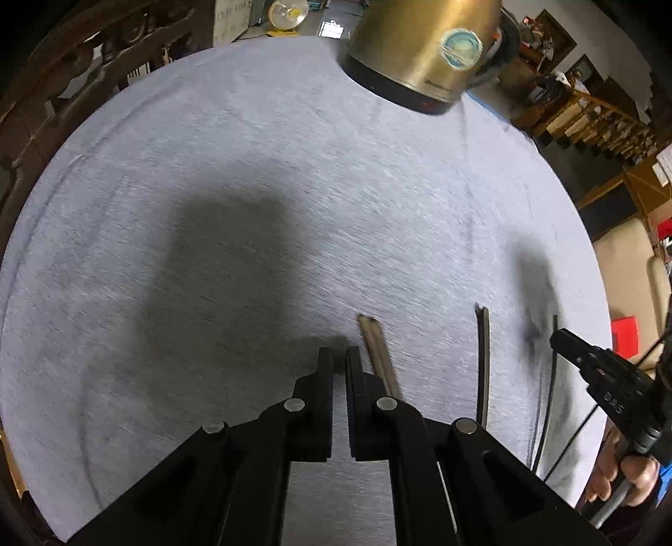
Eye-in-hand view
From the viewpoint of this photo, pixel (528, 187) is 13.2 inches away.
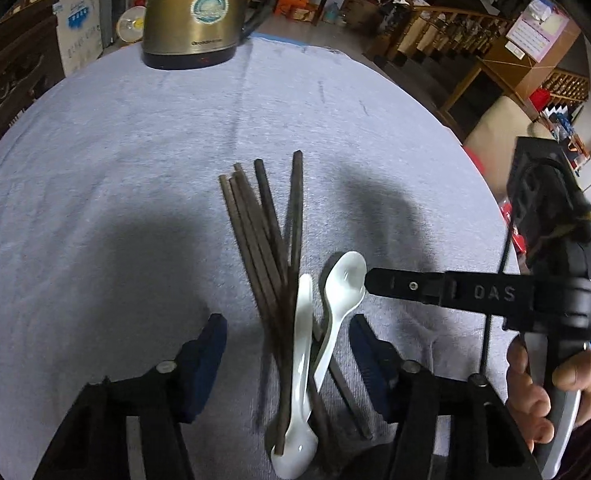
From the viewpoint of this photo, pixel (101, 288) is 5.5 inches away.
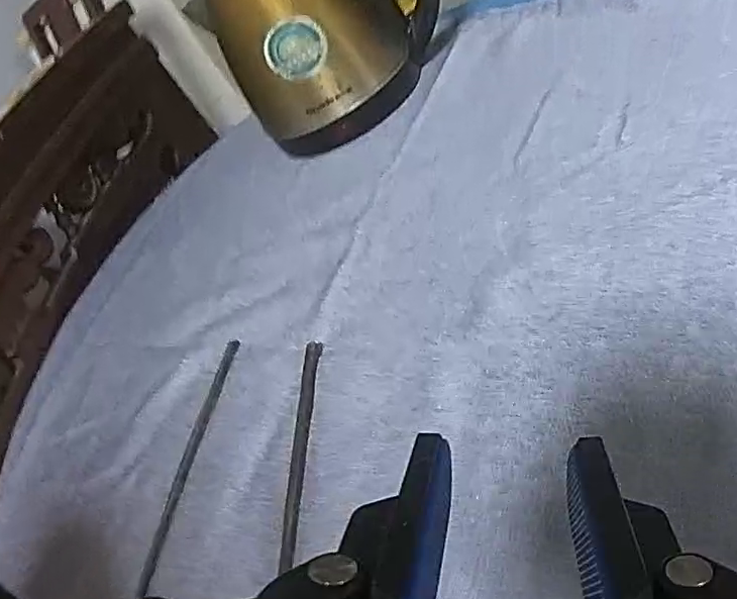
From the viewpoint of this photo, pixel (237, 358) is 17.0 inches away.
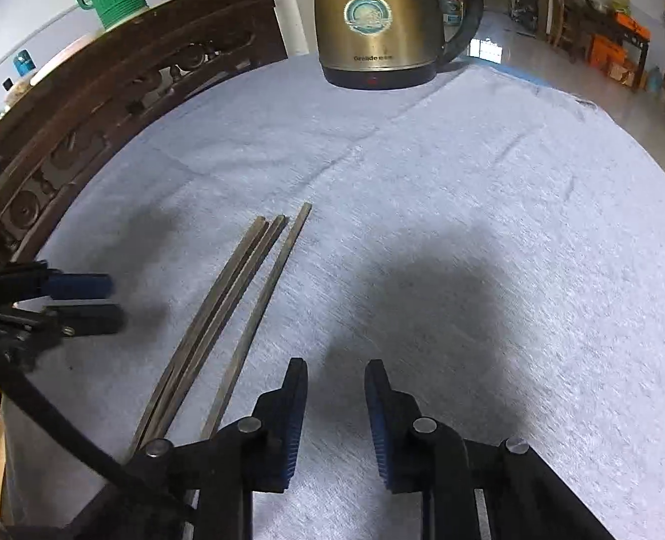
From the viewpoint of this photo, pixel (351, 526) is 4.3 inches away.
